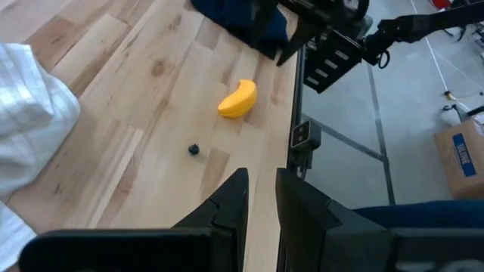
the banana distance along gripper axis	294 millimeters
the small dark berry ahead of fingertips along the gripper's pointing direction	220 millimeters
